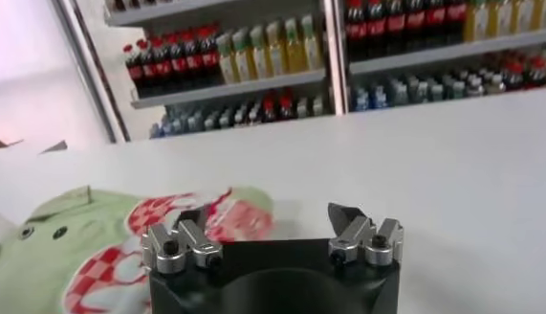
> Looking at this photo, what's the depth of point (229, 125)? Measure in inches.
roughly 55.9 inches
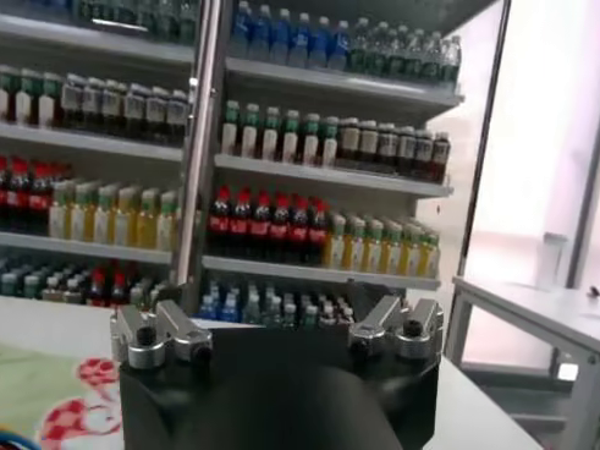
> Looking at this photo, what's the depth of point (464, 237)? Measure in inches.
roughly 54.6 inches
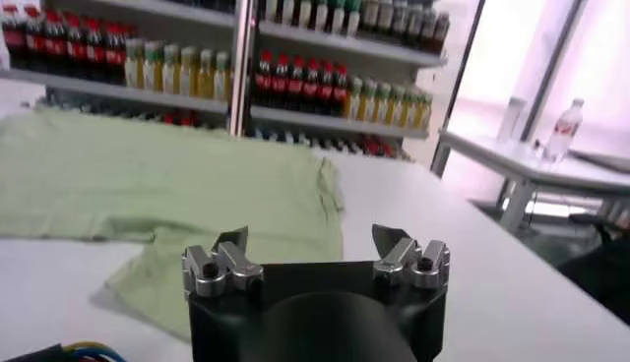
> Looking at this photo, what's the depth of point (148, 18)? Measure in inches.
roughly 58.7 inches
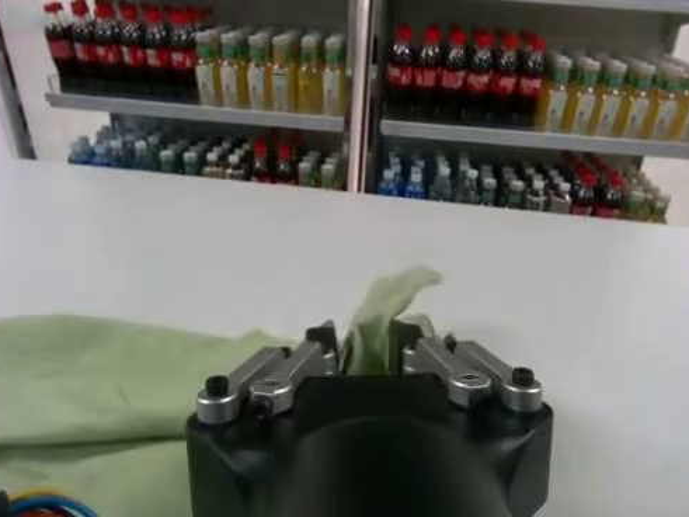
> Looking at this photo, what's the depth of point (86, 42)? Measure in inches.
roughly 51.4 inches
